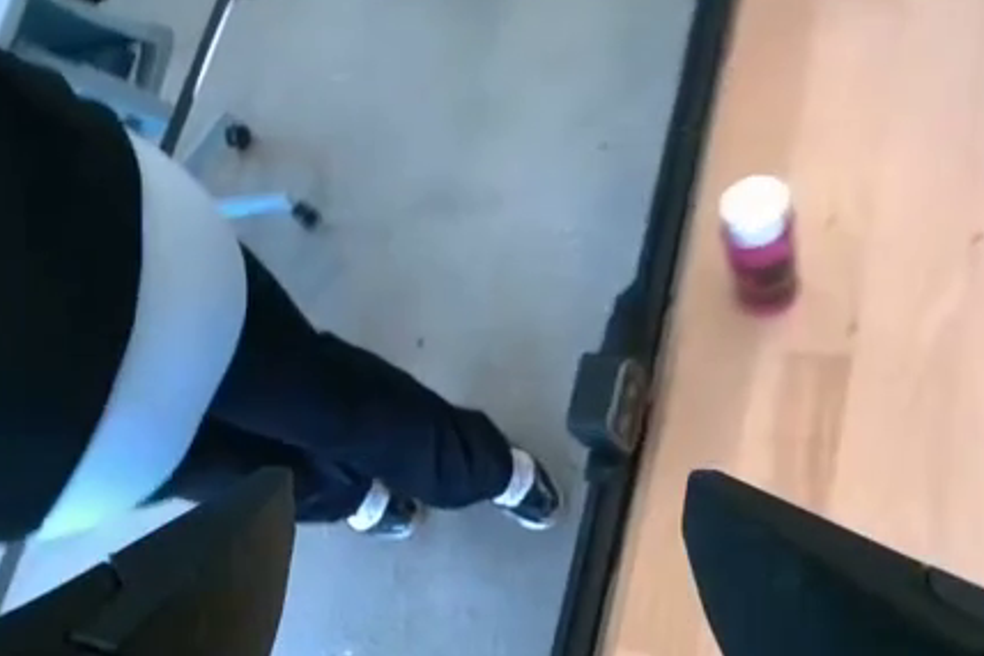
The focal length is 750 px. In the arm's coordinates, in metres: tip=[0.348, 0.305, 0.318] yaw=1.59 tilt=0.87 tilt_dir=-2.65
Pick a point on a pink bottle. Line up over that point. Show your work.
Pink bottle: at (759, 196)
Going straight down, the gripper lands at: (753, 629)
Gap right in the picture ~ 0.042 m
Gap up in the picture ~ 0.183 m
Picture right, in the arm's axes = (cos(yaw), sin(yaw)) = (cos(1.59), sin(1.59)) = (-0.019, 1.000)
Picture up, in the arm's axes = (-sin(yaw), cos(yaw)) = (-1.000, -0.019)
Move = gap right * picture right + gap up * picture up = 0.042 * (-0.019, 1.000) + 0.183 * (-1.000, -0.019) = (-0.184, 0.039) m
New position = tip + move = (0.348, 0.305) + (-0.184, 0.039) = (0.164, 0.344) m
Length of the move = sqrt((-0.184)**2 + 0.039**2) = 0.188 m
Lined up to begin with (within 0.02 m)? 0.188 >= 0.02, so no
